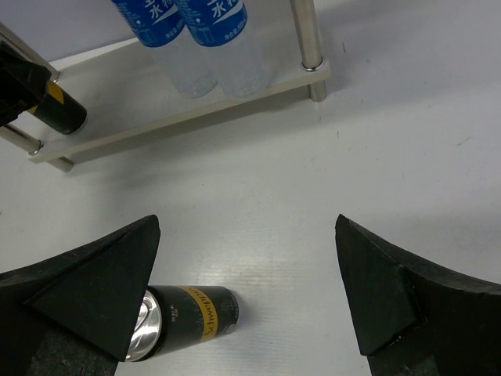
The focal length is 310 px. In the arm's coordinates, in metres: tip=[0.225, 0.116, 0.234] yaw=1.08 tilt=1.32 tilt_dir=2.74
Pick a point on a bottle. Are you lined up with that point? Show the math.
Bottle: pixel (218, 23)
Where the gripper would land, going straight down: (316, 284)
Gap right in the picture ≈ -0.055 m
Gap up in the picture ≈ 0.229 m
Picture right, in the arm's axes = (cos(yaw), sin(yaw)) = (cos(1.08), sin(1.08)) = (0.471, 0.882)
Picture up, in the arm's axes = (-sin(yaw), cos(yaw)) = (-0.882, 0.471)
Move = gap right × picture right + gap up × picture up = -0.055 × (0.471, 0.882) + 0.229 × (-0.882, 0.471) = (-0.228, 0.059) m
Target = tip + move = (0.225, 0.116) + (-0.228, 0.059) = (-0.003, 0.175) m
Length of the move = √((-0.228)² + 0.059²) = 0.236 m
Lined up (within 0.02 m)? 0.236 ≥ 0.02, so no
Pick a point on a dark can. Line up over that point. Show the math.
Dark can: pixel (196, 313)
Where the gripper would land, going straight down: (316, 284)
Gap right in the picture ≈ -0.095 m
Gap up in the picture ≈ -0.035 m
Picture right, in the arm's axes = (cos(yaw), sin(yaw)) = (cos(1.08), sin(1.08)) = (0.471, 0.882)
Picture up, in the arm's axes = (-sin(yaw), cos(yaw)) = (-0.882, 0.471)
Move = gap right × picture right + gap up × picture up = -0.095 × (0.471, 0.882) + (-0.035) × (-0.882, 0.471) = (-0.014, -0.100) m
Target = tip + move = (0.225, 0.116) + (-0.014, -0.100) = (0.211, 0.016) m
Length of the move = √((-0.014)² + (-0.100)²) = 0.101 m
Lined up before moving (within 0.02 m)? 0.101 ≥ 0.02, so no
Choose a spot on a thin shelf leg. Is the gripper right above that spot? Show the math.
Thin shelf leg: pixel (311, 66)
Where the gripper would land, going straight down: (316, 284)
Gap right in the picture ≈ 0.023 m
Gap up in the picture ≈ 0.261 m
Picture right, in the arm's axes = (cos(yaw), sin(yaw)) = (cos(1.08), sin(1.08)) = (0.471, 0.882)
Picture up, in the arm's axes = (-sin(yaw), cos(yaw)) = (-0.882, 0.471)
Move = gap right × picture right + gap up × picture up = 0.023 × (0.471, 0.882) + 0.261 × (-0.882, 0.471) = (-0.219, 0.143) m
Target = tip + move = (0.225, 0.116) + (-0.219, 0.143) = (0.006, 0.259) m
Length of the move = √((-0.219)² + 0.143²) = 0.262 m
Lined up (within 0.02 m)? 0.262 ≥ 0.02, so no
